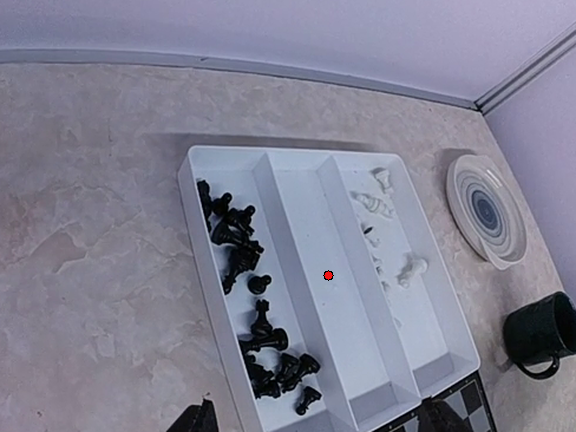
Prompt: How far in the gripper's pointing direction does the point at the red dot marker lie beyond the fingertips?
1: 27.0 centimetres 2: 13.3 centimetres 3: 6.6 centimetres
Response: 1: 27.0 centimetres

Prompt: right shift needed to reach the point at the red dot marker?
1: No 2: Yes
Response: 2: Yes

